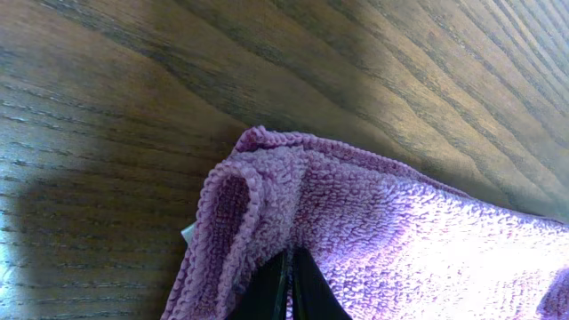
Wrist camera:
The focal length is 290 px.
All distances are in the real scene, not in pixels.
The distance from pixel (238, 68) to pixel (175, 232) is 48mm.
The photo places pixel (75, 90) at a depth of 62mm.
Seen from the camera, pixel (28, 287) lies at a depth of 66mm.
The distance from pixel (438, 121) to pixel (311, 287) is 97mm.
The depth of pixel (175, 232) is 80mm.
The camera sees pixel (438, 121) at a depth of 126mm.
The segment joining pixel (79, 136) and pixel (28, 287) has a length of 37mm.
